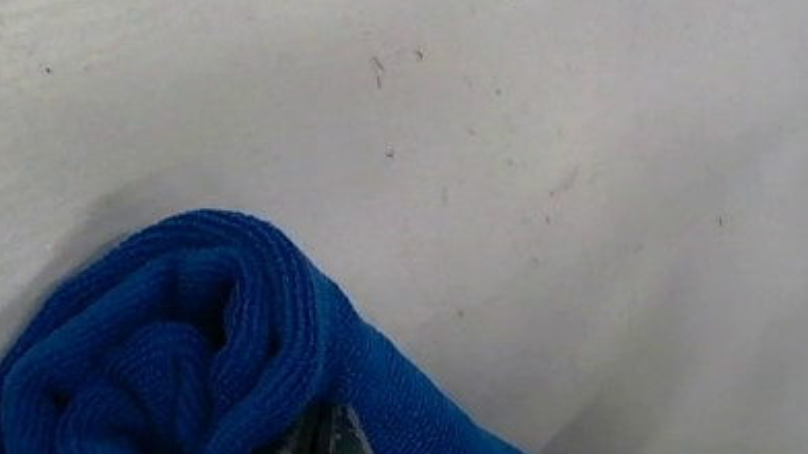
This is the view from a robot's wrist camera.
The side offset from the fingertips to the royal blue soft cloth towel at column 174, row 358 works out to 2.5 cm to the left.
